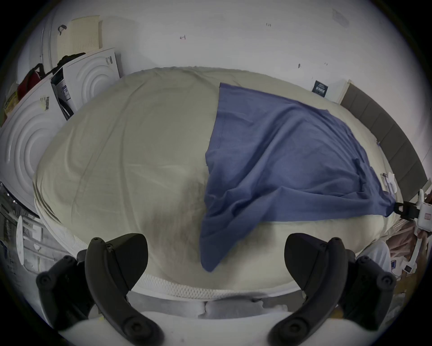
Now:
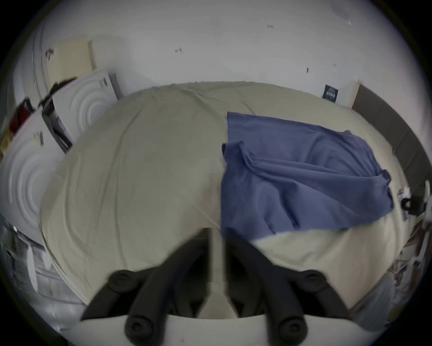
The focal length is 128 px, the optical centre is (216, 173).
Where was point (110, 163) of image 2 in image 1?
[120, 112]
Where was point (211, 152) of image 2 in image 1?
[205, 104]
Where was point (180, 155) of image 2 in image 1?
[180, 104]
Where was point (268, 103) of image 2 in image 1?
[256, 84]
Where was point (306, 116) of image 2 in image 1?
[289, 96]
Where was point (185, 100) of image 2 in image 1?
[185, 76]
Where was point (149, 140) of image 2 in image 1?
[155, 97]
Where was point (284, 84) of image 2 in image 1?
[276, 75]
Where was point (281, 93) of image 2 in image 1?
[270, 80]
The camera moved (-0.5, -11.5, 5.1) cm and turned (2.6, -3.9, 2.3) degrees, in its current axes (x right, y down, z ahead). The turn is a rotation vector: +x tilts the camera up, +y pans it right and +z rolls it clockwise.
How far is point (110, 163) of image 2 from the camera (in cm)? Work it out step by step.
In image 1: (120, 112)
Lens distortion: too large to triangulate
Depth by eye ≈ 21.7 cm
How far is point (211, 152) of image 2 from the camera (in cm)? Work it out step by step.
In image 1: (205, 104)
Lens distortion: too large to triangulate
Depth by eye ≈ 23.8 cm
